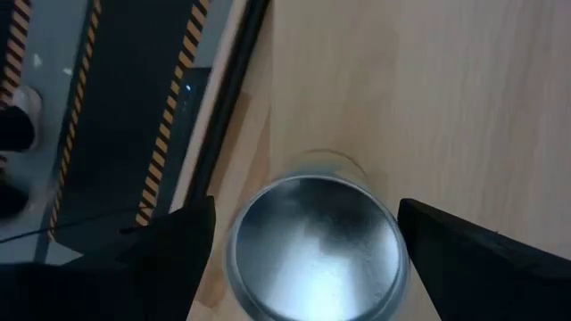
The can at 314,240 lies roughly 1 cm from the fingertips.
